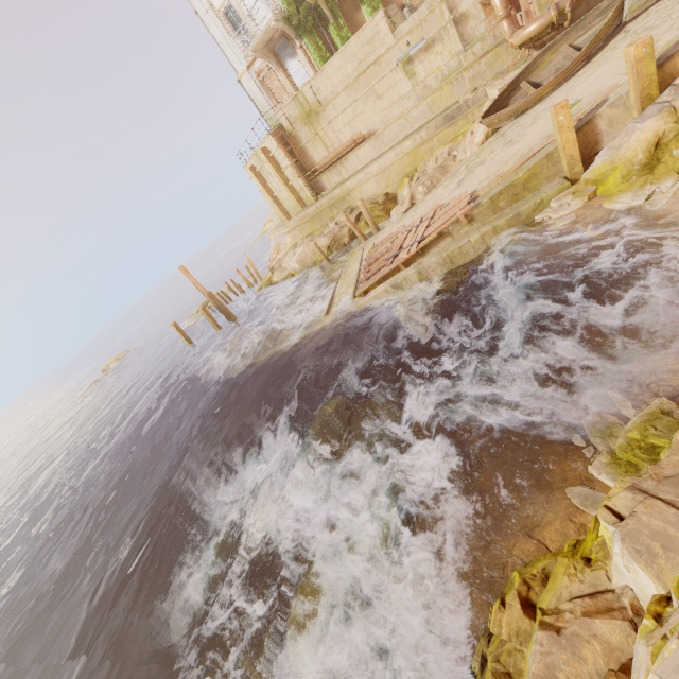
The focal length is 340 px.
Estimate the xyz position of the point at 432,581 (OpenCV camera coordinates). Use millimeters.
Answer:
(1405, 3668, 5137)

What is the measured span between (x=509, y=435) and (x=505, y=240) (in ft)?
23.2

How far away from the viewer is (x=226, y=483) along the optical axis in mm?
11414

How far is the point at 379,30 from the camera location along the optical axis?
1761 cm

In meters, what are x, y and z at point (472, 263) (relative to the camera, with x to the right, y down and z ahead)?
(4.46, -2.54, 11.38)

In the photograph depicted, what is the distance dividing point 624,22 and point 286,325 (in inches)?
672

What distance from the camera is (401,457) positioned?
7352mm

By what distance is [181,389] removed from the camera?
76.4 feet

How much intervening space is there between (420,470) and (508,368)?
120 inches

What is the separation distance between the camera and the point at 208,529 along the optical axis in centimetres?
1027

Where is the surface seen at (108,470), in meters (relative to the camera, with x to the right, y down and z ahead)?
(-13.56, 7.70, 19.95)

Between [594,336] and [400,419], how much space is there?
169 inches

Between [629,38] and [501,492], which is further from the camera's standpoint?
[629,38]

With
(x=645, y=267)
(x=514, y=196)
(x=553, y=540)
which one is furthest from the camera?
(x=514, y=196)

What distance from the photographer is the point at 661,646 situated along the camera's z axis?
7.98ft

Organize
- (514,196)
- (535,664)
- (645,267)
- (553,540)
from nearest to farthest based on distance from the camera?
(535,664) → (553,540) → (645,267) → (514,196)

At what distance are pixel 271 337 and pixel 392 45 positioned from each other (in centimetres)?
1659

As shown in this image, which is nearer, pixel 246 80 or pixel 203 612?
pixel 203 612

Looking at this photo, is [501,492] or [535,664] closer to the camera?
[535,664]

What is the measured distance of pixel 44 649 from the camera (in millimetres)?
10820

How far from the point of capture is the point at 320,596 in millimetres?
5961

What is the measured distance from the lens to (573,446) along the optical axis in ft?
17.4

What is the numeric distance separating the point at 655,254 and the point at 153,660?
14434 millimetres
